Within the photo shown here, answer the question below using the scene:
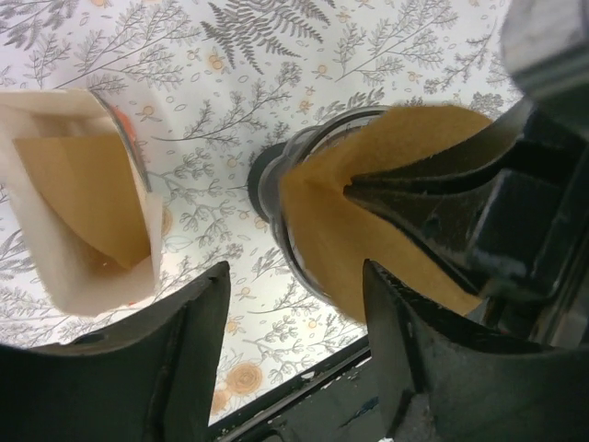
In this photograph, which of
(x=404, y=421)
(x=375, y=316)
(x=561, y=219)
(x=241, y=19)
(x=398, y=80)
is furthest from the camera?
(x=398, y=80)

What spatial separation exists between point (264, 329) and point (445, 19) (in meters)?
0.403

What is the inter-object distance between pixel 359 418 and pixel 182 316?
0.435 meters

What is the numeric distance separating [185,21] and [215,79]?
0.056m

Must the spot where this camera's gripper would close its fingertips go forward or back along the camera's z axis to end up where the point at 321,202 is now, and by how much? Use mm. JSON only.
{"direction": "forward", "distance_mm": 26}

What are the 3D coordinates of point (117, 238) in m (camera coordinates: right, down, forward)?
(-0.150, 0.013, 0.295)

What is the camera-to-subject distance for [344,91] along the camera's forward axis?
1.258ft

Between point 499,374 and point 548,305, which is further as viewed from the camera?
point 548,305

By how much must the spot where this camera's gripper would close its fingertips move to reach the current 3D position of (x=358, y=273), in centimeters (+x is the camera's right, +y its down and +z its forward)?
(2.9, 0.5, 2.0)

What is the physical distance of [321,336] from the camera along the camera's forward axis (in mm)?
421

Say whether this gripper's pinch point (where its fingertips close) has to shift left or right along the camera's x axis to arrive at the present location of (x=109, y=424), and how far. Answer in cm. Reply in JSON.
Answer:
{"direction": "left", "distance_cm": 2.9}

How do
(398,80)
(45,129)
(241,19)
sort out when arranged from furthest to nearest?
(398,80) → (241,19) → (45,129)

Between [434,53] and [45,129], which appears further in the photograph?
[434,53]

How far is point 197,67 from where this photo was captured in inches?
13.32

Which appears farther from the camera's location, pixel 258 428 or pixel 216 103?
pixel 258 428

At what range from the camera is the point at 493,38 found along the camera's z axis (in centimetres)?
42.6

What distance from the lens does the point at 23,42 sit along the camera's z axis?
29.7 centimetres

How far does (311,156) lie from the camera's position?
0.556 feet

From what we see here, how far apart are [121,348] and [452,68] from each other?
45.7 centimetres

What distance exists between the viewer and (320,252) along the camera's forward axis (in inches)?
6.59

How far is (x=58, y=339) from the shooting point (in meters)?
0.340

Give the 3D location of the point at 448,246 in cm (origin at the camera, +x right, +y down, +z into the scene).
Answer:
(4.1, 0.7, 9.9)

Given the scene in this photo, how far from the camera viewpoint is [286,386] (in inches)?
16.53

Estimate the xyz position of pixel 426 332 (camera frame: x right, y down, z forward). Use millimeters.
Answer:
(27, 24, 77)

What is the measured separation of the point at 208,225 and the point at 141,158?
88mm

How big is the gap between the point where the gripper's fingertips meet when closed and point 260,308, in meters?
0.259

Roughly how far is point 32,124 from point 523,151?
273 millimetres
